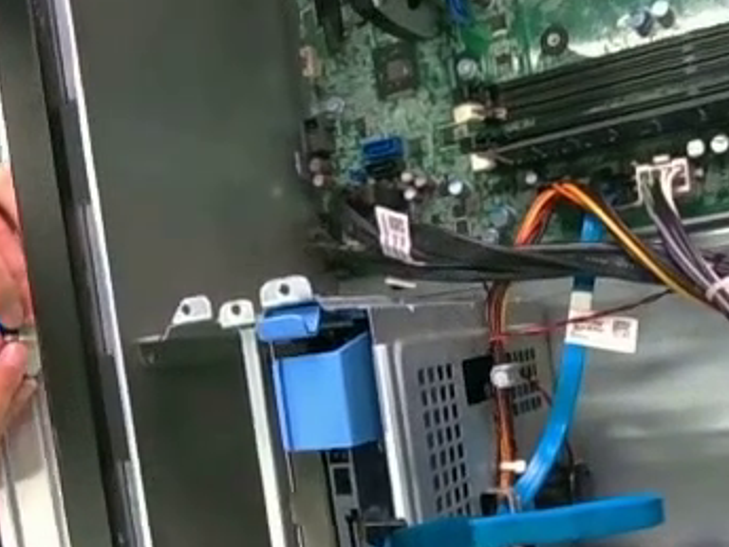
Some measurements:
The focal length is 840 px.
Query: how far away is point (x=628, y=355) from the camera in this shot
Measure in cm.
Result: Estimated at 34.2 cm.
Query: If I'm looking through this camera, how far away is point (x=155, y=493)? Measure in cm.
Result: Point (x=155, y=493) sits about 26.8 cm away.
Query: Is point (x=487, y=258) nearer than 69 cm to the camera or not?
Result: Yes
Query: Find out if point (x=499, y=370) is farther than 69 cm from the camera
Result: No
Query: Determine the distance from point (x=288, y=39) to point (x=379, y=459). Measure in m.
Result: Roughly 0.234 m.
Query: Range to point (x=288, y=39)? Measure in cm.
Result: Approximately 40.3 cm.
